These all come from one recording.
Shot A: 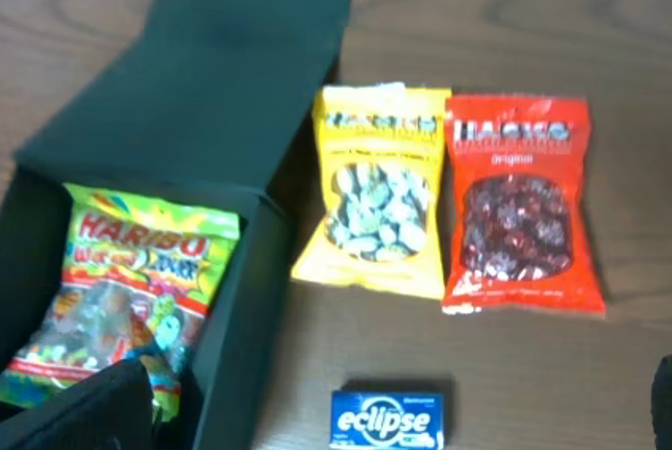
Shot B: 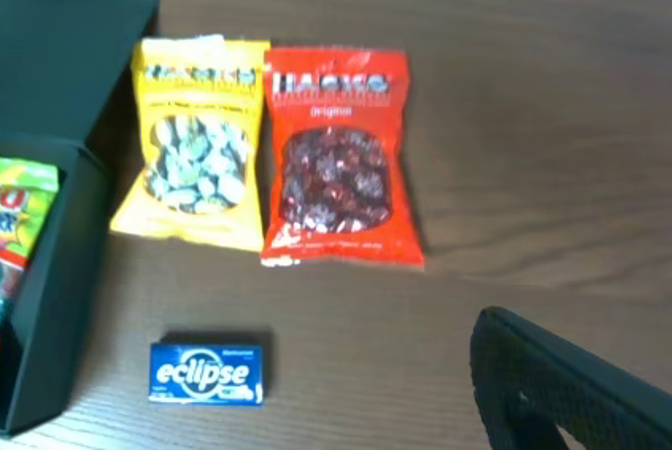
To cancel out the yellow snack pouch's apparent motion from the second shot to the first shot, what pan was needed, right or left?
right

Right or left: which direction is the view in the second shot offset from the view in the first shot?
right

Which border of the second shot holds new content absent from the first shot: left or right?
right

